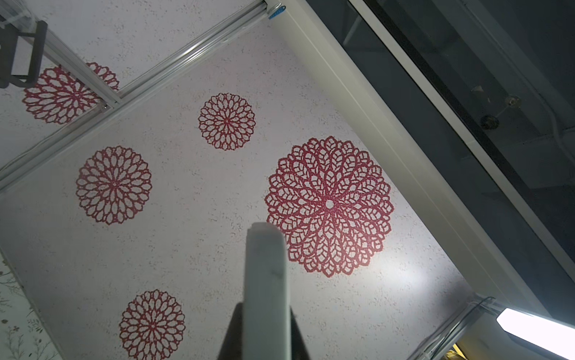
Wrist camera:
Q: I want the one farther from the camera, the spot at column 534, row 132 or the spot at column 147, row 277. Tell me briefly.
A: the spot at column 534, row 132
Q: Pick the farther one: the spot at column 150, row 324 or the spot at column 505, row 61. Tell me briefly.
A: the spot at column 505, row 61
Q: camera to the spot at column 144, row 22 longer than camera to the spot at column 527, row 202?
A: no
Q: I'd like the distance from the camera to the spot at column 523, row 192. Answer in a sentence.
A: Its depth is about 1.75 meters.
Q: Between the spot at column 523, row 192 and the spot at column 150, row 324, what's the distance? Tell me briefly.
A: Roughly 2.20 meters.
